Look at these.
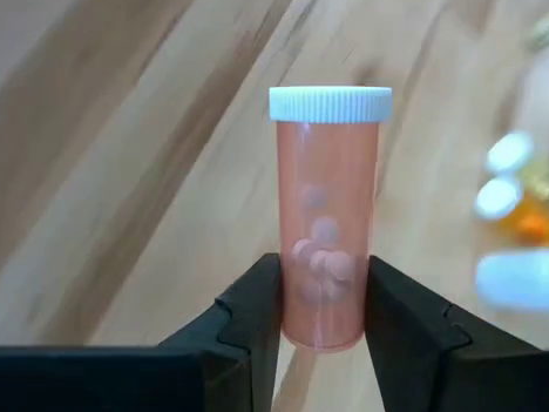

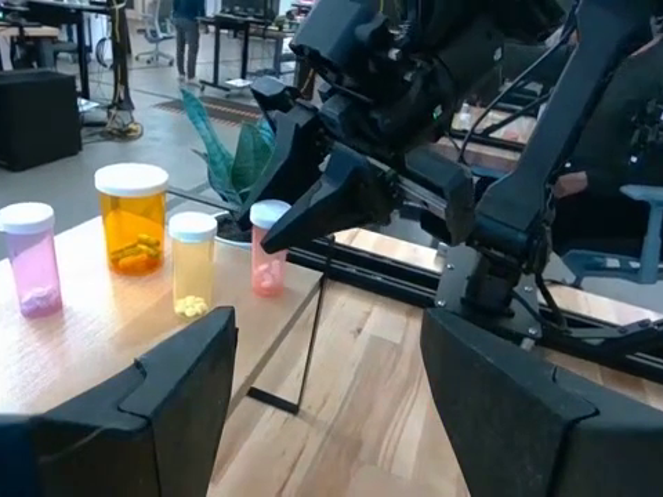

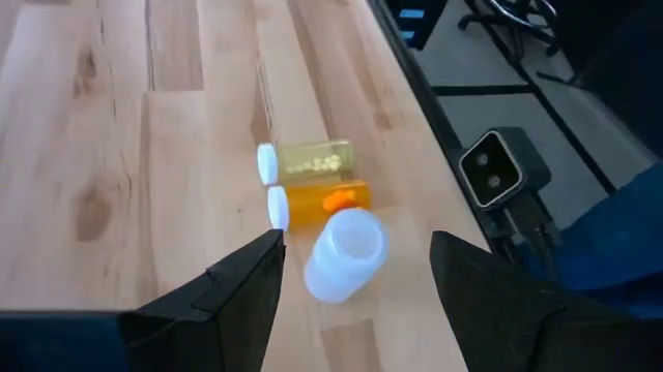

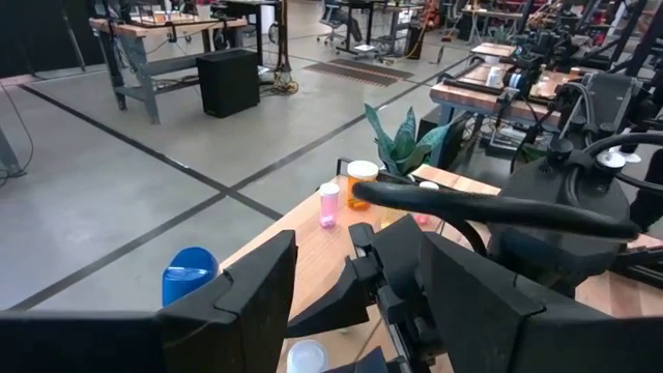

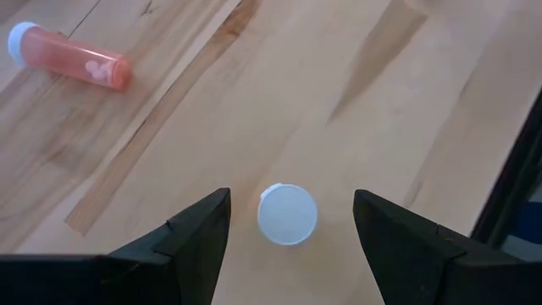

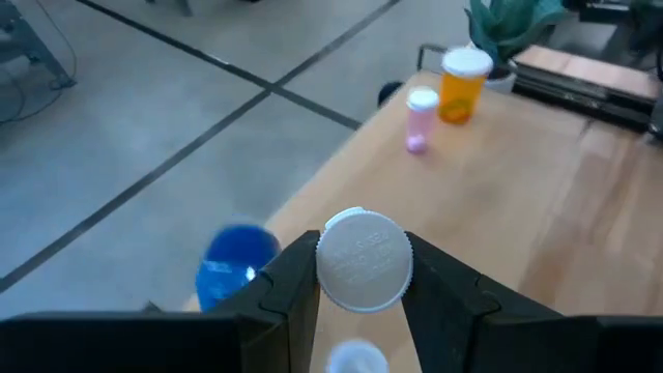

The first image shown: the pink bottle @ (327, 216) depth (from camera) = 8.4cm
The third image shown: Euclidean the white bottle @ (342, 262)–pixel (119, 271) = 12.6cm
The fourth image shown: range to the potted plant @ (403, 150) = 68.0cm
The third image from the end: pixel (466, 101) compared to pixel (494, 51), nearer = pixel (466, 101)
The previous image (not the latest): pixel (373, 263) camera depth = 9.1cm
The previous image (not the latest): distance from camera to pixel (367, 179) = 20.0cm
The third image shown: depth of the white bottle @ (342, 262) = 15.4cm
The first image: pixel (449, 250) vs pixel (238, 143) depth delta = 3.2cm
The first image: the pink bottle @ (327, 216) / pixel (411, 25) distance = 23.0cm
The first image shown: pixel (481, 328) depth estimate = 6.4cm
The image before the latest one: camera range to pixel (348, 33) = 21.7cm
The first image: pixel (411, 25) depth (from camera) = 25.7cm
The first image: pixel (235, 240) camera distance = 19.6cm
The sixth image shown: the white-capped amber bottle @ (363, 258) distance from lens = 8.7cm
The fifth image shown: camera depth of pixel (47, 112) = 18.7cm
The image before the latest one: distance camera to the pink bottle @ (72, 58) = 18.0cm
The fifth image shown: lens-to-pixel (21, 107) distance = 18.6cm
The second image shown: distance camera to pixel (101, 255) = 31.4cm
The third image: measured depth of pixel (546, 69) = 213.0cm
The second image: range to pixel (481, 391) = 8.3cm
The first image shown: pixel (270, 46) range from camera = 22.0cm
